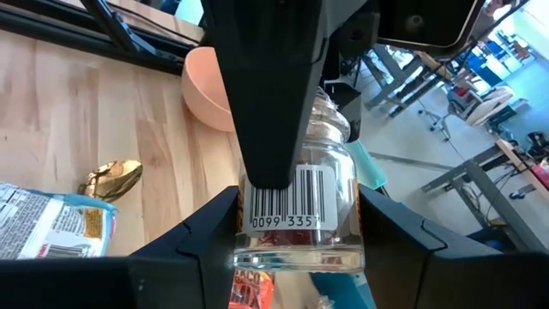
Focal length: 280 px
* **fingertip proximity the gold wrapper or the barcode label:** barcode label
